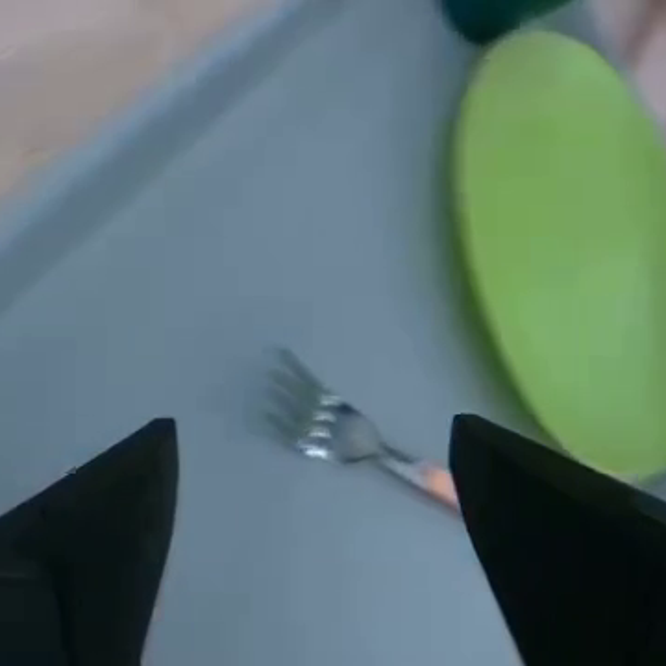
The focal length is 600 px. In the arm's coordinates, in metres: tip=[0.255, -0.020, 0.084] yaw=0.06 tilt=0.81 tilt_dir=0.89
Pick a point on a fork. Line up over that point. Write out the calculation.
Fork: at (313, 417)
Spot straight below the gripper: (115, 453)
Error right in the picture ≈ 0.077 m
Error up in the picture ≈ 0.015 m
Picture right, in the arm's axes = (cos(yaw), sin(yaw)) = (cos(0.06), sin(0.06)) = (0.998, 0.060)
Picture up, in the arm's axes = (-sin(yaw), cos(yaw)) = (-0.060, 0.998)
Move = error right × picture right + error up × picture up = 0.077 × (0.998, 0.060) + 0.015 × (-0.060, 0.998) = (0.076, 0.020) m
Target = tip + move = (0.255, -0.020) + (0.076, 0.020) = (0.331, 0.000) m
Distance to move = √(0.076² + 0.020²) = 0.079 m
Lined up before the move (within 0.02 m)? 0.079 ≥ 0.02, so no
